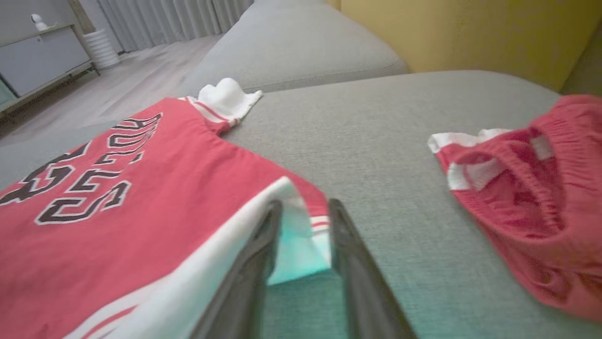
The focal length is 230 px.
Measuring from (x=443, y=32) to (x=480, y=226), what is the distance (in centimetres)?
45.7

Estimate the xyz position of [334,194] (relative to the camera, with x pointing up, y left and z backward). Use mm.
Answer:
(-4, -24, -172)

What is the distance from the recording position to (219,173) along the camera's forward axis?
0.548ft

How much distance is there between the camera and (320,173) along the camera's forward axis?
18.7 centimetres

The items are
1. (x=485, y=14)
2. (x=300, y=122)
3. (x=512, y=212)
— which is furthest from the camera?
(x=485, y=14)

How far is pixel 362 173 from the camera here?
0.599ft

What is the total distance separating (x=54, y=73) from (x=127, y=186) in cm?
276.6

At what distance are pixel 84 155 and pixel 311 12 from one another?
1.037 m

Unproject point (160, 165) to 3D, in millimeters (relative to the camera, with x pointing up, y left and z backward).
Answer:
(18, 110, -180)

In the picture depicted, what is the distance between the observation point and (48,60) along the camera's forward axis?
1805mm

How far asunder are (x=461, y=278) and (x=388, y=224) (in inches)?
1.86

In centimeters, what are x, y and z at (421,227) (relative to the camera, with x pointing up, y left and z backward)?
(-2.4, -7.5, -14.6)

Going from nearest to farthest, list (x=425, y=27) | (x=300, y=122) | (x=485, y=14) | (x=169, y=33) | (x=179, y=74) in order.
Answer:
(x=300, y=122)
(x=485, y=14)
(x=425, y=27)
(x=179, y=74)
(x=169, y=33)

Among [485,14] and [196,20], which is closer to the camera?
[485,14]

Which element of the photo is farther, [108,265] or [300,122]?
[300,122]

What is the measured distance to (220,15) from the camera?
288.4 cm

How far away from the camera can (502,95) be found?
25.9 cm

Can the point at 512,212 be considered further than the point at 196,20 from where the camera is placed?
No

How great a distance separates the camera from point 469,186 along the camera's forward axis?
0.151 m

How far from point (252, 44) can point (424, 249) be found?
2.325 ft

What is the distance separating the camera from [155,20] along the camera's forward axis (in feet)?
9.361

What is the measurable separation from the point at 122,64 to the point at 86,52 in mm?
387

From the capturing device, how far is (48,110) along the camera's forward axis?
1.742 m
